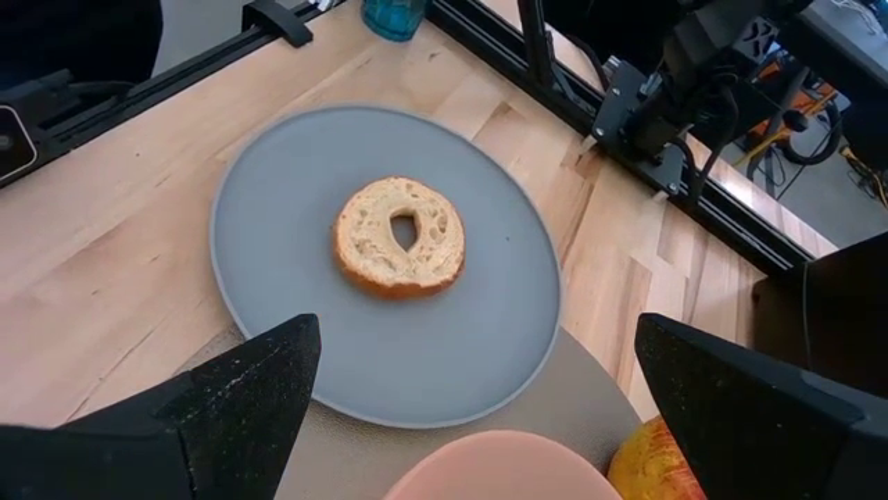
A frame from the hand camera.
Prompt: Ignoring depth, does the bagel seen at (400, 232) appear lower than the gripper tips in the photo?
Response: No

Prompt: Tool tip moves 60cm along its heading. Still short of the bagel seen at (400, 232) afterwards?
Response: No

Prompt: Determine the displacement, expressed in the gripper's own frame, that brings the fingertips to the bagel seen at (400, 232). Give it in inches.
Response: 1.7in to the left; 2.0in down; 9.2in forward

